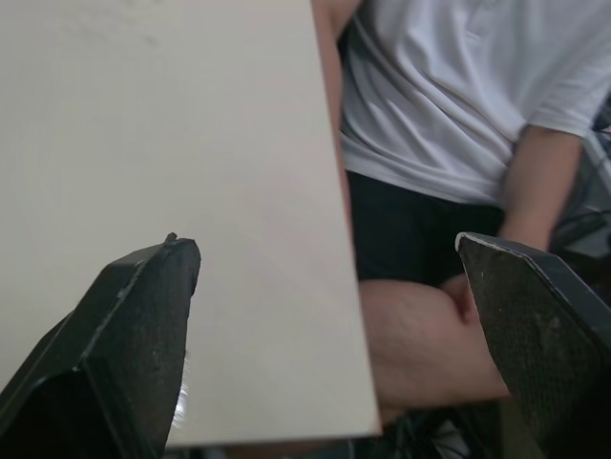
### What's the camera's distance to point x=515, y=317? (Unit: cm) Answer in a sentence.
Point x=515, y=317 sits 7.6 cm from the camera.

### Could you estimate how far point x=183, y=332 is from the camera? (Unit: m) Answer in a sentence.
From the lens, point x=183, y=332 is about 0.090 m away.

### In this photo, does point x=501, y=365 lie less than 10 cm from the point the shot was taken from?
yes

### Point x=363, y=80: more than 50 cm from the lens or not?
yes

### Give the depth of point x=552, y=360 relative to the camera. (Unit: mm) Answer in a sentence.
The distance from the camera to point x=552, y=360 is 66 mm.

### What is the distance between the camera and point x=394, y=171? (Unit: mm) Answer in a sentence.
The range from the camera to point x=394, y=171 is 600 mm.

